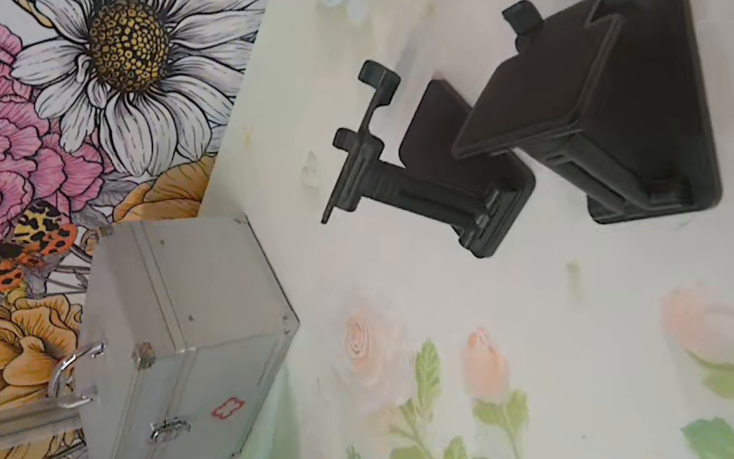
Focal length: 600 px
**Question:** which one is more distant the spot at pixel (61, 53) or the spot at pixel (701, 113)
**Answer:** spot at pixel (61, 53)

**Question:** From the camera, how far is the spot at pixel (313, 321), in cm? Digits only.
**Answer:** 61.4

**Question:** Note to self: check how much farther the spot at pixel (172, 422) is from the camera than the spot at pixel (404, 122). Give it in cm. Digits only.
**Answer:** 15.4

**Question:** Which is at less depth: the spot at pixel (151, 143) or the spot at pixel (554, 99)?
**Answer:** spot at pixel (554, 99)

